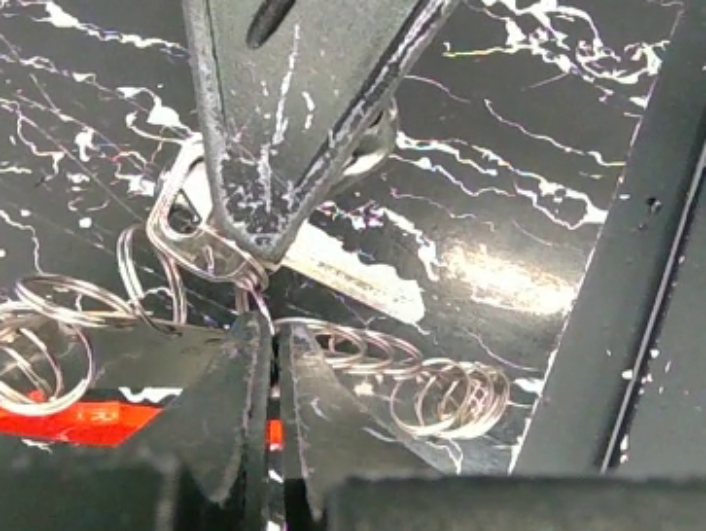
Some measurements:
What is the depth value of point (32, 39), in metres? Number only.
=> 0.464
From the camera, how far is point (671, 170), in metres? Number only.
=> 0.446
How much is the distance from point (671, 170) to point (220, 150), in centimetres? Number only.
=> 38.1
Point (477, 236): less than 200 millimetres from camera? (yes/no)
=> no
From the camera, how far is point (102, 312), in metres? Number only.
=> 0.393
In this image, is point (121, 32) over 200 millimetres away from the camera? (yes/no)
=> yes
